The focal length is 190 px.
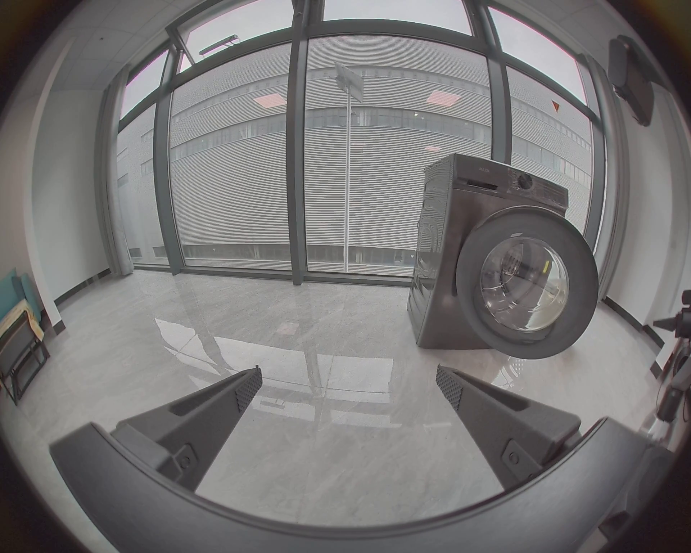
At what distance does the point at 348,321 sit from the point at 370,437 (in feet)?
2.046

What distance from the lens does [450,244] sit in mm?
612

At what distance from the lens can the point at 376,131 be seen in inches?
42.78

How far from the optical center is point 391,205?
1286 mm

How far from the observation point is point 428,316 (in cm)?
74.8

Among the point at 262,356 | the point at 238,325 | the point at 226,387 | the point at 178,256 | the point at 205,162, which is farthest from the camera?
the point at 178,256

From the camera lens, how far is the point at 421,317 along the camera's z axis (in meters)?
0.822

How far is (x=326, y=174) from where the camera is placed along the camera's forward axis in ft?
4.078

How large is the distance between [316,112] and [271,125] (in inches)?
13.61

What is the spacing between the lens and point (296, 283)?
1.452 meters

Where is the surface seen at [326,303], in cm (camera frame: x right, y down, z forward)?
(-12.3, 18.1, 121.1)

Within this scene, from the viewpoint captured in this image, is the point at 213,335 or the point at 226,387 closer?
the point at 226,387

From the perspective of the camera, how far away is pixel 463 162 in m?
0.490

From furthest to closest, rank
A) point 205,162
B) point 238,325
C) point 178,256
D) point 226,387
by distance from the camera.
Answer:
point 178,256
point 205,162
point 238,325
point 226,387

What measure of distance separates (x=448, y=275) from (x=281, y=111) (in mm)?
1526

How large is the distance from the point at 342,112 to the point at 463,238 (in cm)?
118.6

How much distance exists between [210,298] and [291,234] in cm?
78.3

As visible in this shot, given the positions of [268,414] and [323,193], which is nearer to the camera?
[268,414]

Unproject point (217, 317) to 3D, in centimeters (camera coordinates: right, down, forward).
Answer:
(-79.9, 26.1, 101.6)

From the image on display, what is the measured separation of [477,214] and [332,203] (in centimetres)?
100.6

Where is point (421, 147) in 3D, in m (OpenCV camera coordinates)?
(0.536, -0.899, 1.093)

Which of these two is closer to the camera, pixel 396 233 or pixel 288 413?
pixel 288 413

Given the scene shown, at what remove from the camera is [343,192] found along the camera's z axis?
1286mm
